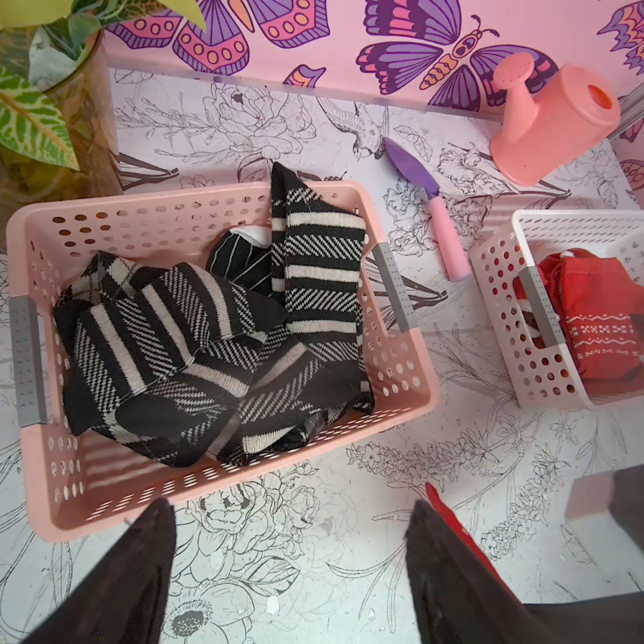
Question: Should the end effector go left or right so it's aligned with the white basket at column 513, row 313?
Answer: right

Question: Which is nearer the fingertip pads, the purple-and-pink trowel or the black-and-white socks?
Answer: black-and-white socks

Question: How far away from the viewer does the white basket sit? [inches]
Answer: 16

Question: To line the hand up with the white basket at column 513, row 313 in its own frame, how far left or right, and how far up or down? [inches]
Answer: 10 to the right, 4 down

